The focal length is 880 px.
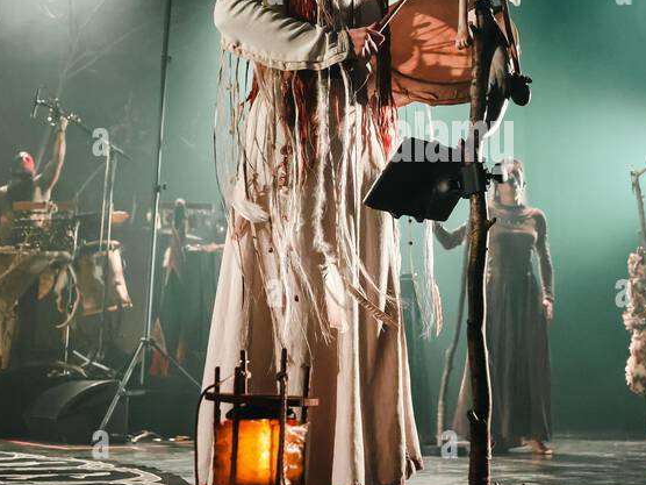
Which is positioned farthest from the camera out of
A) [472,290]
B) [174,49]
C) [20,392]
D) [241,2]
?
[174,49]

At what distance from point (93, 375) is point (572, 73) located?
5.61 meters

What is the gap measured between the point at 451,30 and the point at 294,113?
47 centimetres

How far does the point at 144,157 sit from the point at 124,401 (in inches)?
144

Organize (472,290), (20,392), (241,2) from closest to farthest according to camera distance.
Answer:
(472,290)
(241,2)
(20,392)

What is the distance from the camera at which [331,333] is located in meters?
2.40

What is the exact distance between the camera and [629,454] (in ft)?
17.3

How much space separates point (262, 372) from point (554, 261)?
23.4 ft

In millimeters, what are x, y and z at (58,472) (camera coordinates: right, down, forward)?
(-1093, 965, 3980)

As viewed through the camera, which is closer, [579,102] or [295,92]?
[295,92]

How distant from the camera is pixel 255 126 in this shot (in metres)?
2.42

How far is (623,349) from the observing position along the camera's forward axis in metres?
8.62

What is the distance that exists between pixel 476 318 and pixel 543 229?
4.46 meters

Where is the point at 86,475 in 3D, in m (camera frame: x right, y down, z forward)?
(-0.96, 0.95, 3.88)

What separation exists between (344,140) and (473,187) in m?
0.65

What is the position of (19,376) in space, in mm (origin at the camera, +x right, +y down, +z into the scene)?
(-2040, 902, 6452)

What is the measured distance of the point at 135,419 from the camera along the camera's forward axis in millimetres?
6116

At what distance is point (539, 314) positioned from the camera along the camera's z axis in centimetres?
599

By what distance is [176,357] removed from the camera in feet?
26.4

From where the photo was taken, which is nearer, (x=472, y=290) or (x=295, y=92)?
(x=472, y=290)

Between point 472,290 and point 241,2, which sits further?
point 241,2

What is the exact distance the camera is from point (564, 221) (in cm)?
907

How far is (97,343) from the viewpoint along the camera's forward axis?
743 centimetres
